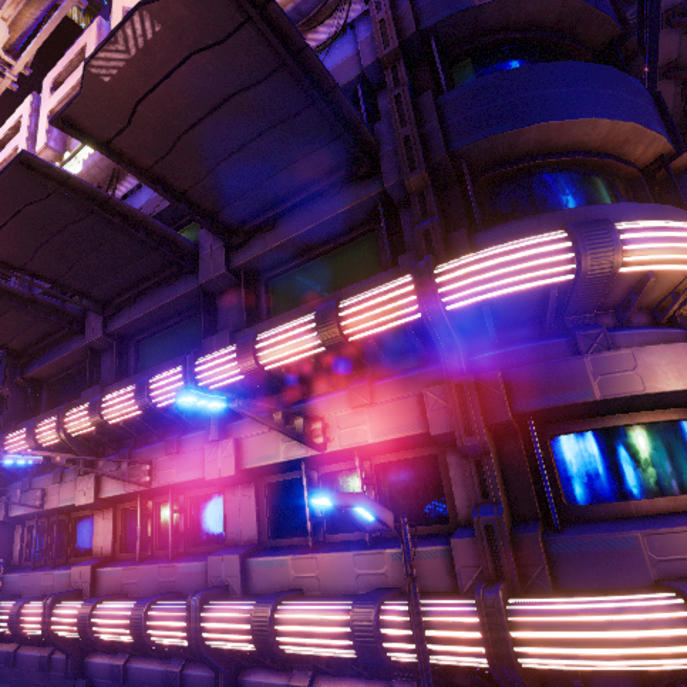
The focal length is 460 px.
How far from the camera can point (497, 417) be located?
6.63 metres

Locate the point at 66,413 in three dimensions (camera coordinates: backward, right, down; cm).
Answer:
(-1146, -736, 186)

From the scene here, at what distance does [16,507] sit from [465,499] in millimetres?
13889

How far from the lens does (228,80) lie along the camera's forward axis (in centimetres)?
744

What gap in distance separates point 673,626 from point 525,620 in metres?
1.43

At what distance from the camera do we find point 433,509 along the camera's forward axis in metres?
7.56

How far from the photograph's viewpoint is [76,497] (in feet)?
37.7

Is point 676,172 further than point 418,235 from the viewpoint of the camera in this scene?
Yes

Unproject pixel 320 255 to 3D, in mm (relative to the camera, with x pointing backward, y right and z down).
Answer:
(-10249, -544, -1921)

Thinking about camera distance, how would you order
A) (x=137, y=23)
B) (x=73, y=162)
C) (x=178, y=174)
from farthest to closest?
(x=73, y=162) → (x=178, y=174) → (x=137, y=23)

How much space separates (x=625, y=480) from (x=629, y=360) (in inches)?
67.4

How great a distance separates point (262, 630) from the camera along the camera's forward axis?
6.72 m

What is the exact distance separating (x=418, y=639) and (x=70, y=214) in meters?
10.2

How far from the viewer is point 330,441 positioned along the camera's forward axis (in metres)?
8.08

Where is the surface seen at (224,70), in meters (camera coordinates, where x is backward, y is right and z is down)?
(-7.27, -1.89, -4.21)

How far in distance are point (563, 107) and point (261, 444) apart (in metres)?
8.02

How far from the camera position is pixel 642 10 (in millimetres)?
12328

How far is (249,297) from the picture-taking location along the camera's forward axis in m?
10.9

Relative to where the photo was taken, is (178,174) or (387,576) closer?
(387,576)

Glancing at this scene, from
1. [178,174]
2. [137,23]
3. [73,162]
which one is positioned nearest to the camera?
[137,23]

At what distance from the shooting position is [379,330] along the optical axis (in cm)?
745

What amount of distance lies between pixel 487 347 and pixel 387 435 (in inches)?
83.7

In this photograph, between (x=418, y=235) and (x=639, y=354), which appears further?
(x=418, y=235)
